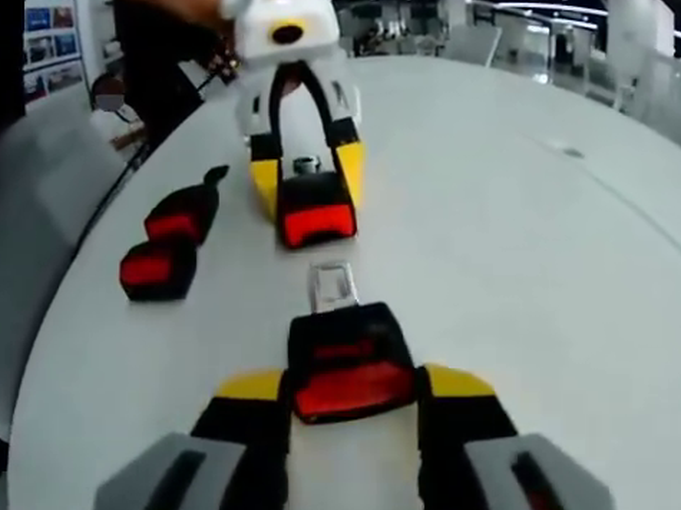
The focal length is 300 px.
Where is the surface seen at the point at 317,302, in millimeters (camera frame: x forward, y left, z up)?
(166, 13, -27)

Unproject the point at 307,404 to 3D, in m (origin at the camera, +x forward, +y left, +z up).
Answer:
(0.103, 0.012, -0.056)

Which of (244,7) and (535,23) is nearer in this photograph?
(244,7)

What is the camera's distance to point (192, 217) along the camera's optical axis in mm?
207

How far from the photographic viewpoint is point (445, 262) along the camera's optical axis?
0.600ft

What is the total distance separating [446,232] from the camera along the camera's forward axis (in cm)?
20.4

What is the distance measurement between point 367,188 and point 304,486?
0.748 feet

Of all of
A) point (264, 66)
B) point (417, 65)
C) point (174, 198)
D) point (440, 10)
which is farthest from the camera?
point (440, 10)

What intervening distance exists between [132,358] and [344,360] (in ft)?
0.44

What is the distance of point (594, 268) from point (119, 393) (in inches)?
12.33

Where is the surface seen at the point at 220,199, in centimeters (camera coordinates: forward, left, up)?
(27.5, 11.7, 5.3)

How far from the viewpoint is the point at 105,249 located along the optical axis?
238 mm

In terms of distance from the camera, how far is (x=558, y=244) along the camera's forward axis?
181 millimetres

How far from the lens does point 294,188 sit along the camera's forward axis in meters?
0.21

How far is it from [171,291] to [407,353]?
5.59 inches

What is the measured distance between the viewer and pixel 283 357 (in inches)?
5.69

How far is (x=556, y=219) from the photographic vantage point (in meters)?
0.20

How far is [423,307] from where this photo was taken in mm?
160

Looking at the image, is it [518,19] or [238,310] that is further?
[518,19]

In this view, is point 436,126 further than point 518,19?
No

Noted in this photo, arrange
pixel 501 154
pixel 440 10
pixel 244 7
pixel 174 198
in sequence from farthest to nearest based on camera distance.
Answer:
pixel 440 10 > pixel 501 154 > pixel 174 198 > pixel 244 7

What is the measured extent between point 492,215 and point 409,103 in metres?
0.36

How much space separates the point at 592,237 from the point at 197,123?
71.6cm
